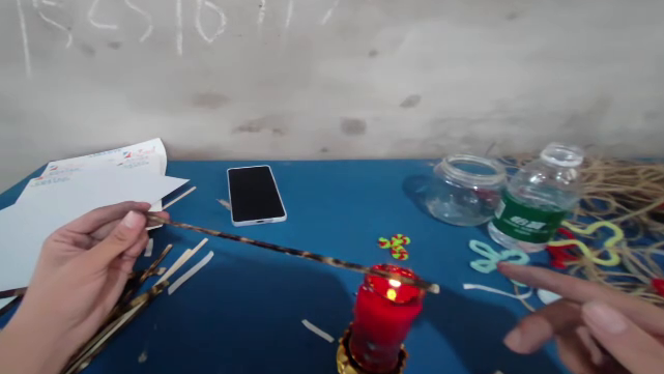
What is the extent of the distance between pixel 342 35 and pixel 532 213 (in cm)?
39.7

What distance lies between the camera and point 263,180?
0.558 m

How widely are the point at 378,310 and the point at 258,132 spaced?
1.540 ft

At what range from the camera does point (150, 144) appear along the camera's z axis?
1.986ft

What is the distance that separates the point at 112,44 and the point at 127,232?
449 mm

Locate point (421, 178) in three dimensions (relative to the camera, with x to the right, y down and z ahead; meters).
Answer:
(0.148, -0.022, 0.600)

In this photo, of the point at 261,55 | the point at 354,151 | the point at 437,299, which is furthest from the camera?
the point at 354,151

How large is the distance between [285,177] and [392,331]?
0.362 meters

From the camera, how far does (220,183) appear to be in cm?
54.6

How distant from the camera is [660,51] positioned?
546mm

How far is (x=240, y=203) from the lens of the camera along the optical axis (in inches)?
19.87

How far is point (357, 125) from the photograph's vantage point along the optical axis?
623 millimetres

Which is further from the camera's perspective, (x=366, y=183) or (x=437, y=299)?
(x=366, y=183)

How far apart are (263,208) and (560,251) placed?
37.4cm

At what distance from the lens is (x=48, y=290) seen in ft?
0.745

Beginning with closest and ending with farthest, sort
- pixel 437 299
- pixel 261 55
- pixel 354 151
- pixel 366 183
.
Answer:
pixel 437 299 < pixel 261 55 < pixel 366 183 < pixel 354 151

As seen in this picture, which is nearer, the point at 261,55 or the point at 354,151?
the point at 261,55

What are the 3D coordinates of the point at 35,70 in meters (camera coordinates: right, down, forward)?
(-0.528, -0.263, 0.452)

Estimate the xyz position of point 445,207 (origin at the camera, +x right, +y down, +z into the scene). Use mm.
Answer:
(161, 34, 539)

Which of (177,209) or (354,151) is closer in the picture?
(177,209)

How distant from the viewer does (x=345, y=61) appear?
50.9 cm

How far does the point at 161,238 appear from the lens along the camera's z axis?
0.437 metres

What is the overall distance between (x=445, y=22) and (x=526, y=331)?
495 millimetres
